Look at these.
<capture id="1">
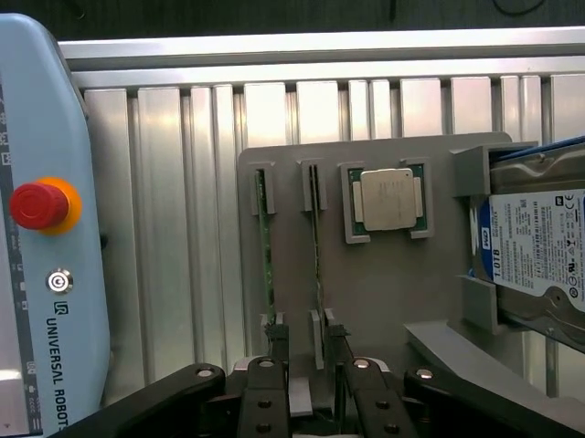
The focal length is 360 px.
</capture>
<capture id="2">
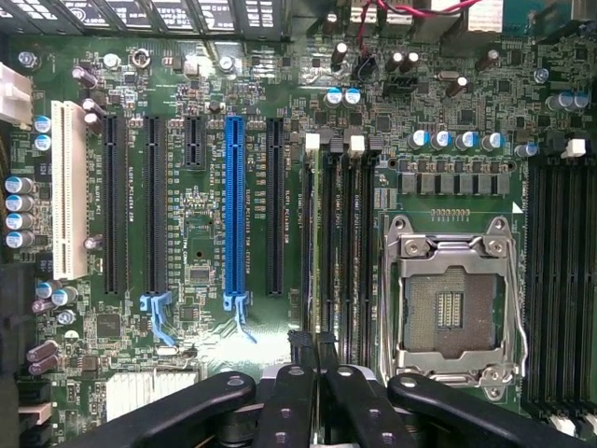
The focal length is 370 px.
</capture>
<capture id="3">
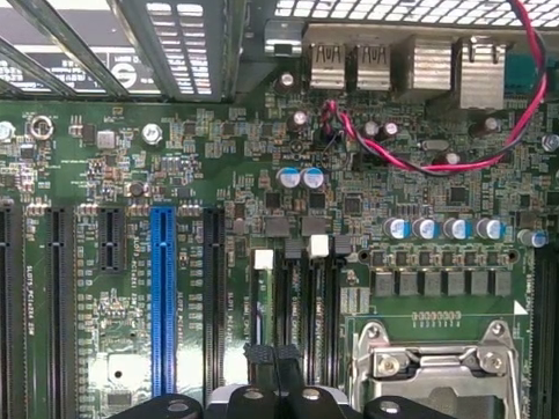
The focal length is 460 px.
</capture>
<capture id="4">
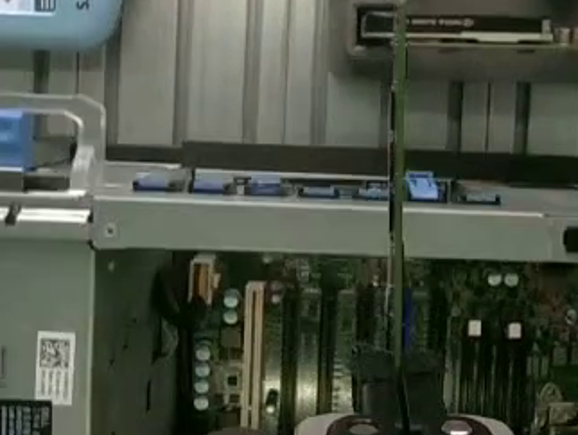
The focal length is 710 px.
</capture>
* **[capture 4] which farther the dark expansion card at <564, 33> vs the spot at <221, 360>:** The spot at <221, 360>
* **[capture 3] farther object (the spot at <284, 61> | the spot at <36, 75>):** The spot at <284, 61>
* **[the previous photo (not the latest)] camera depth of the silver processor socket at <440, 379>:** 19 centimeters
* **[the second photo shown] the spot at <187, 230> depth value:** 19 centimeters
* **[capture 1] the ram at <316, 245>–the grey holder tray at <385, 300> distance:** 7 centimeters
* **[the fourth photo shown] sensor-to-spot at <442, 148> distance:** 41 centimeters
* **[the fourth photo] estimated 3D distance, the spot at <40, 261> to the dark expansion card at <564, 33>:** 25 centimeters
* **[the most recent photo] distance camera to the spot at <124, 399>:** 31 centimeters
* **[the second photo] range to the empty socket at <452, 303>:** 20 centimeters
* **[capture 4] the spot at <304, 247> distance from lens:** 25 centimeters
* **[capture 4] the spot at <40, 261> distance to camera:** 26 centimeters
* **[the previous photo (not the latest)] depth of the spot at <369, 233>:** 20 centimeters
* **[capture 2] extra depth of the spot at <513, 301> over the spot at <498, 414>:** 12 centimeters
